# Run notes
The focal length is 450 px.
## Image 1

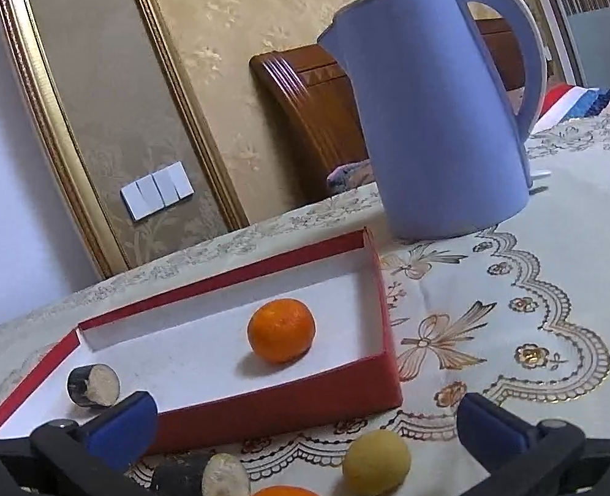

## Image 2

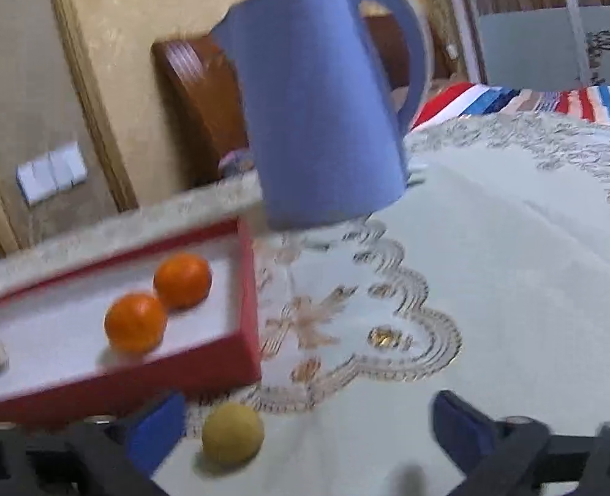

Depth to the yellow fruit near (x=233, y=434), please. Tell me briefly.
Around 18.4 cm.
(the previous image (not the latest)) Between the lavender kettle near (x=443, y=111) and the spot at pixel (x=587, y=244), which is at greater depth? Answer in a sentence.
The lavender kettle near (x=443, y=111) is the farther one.
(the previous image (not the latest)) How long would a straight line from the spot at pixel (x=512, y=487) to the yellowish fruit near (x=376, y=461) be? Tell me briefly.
Roughly 11.2 cm in a straight line.
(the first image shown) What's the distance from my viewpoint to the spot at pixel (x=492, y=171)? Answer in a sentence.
I'd say 38.5 cm.
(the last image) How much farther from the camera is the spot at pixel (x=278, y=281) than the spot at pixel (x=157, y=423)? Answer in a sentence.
The spot at pixel (x=278, y=281) is farther by 24.0 cm.
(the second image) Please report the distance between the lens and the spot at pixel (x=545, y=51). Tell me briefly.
293.3 cm.
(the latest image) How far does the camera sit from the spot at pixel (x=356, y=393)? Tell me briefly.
Maybe 21.1 cm.
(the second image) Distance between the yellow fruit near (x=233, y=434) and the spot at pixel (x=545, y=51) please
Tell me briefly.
369.7 cm or so.
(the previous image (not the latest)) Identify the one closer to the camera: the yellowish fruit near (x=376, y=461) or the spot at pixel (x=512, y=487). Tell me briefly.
Looks like the spot at pixel (x=512, y=487).
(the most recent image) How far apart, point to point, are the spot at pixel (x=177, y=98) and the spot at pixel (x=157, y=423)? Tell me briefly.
Close to 136.8 cm.
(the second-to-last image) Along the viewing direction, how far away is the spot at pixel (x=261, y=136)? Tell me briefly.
About 133.4 cm from the camera.
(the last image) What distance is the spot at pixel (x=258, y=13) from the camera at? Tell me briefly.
Approximately 38.2 cm.
